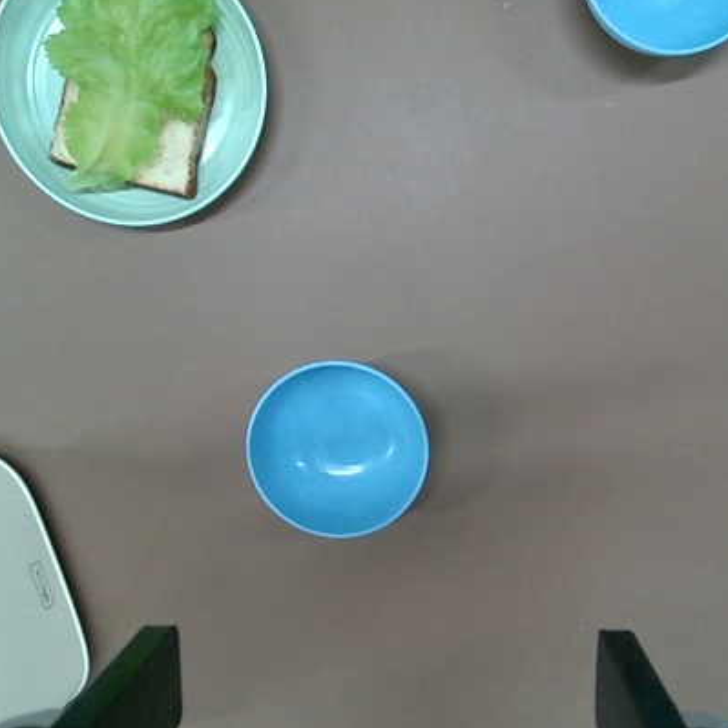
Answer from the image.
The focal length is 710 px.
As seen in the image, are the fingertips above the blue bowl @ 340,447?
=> no
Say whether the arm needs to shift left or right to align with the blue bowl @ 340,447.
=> left
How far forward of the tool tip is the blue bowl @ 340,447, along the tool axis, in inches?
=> 15.8
